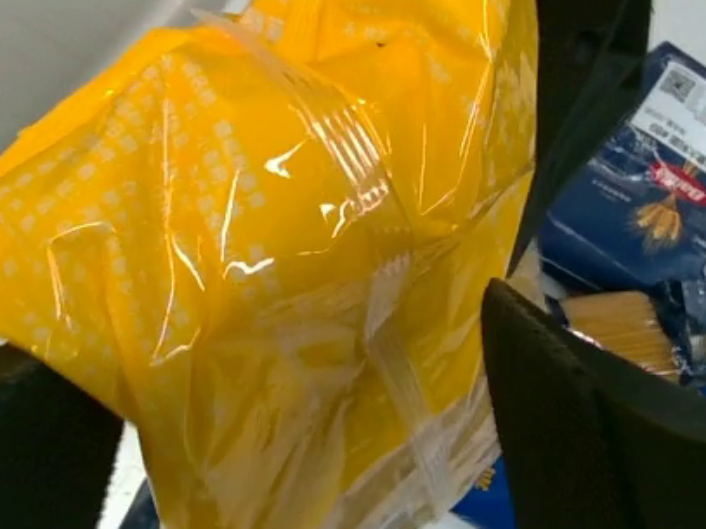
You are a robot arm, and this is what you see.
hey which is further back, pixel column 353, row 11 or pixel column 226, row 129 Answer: pixel column 353, row 11
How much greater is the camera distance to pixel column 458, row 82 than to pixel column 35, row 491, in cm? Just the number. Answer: 2.3
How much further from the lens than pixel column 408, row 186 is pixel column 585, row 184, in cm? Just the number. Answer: 38.7
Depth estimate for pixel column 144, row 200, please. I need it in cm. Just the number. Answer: 10.4
